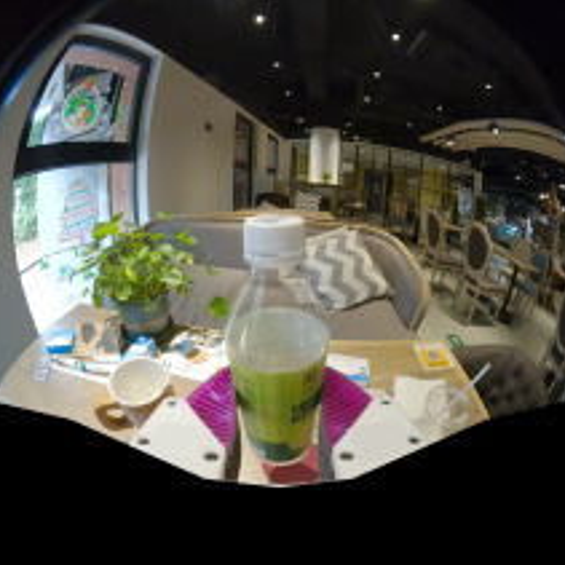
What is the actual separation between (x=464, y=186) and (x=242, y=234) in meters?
6.481

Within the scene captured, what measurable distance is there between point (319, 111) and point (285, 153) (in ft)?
5.532

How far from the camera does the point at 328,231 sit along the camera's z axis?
1354 mm

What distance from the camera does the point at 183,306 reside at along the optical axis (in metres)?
1.023

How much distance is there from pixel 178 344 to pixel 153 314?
3.51 inches

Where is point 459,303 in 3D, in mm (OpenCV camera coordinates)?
(2076, 272, 2149)

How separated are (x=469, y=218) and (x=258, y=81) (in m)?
5.866

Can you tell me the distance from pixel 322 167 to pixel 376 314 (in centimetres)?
435.5

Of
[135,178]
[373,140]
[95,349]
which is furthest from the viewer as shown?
[373,140]

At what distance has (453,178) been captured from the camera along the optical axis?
462.1 cm

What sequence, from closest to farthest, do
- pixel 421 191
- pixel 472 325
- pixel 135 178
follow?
1. pixel 135 178
2. pixel 472 325
3. pixel 421 191

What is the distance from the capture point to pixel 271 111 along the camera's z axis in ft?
13.129

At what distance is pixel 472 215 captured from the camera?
435.7cm

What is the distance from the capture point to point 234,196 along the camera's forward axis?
3574 mm

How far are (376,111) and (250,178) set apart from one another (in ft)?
9.748

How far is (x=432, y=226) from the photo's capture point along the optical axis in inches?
90.81

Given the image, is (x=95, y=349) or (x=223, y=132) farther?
(x=223, y=132)

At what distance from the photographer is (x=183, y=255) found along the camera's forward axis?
0.456 m

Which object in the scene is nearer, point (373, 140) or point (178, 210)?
point (178, 210)

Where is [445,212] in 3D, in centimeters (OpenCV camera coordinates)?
(384.8, -159.4, 430.8)

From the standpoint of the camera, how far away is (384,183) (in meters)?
5.277

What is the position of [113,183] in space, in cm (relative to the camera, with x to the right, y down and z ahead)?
(-129.6, -74.8, 131.5)

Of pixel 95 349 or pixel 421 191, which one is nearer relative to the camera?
pixel 95 349
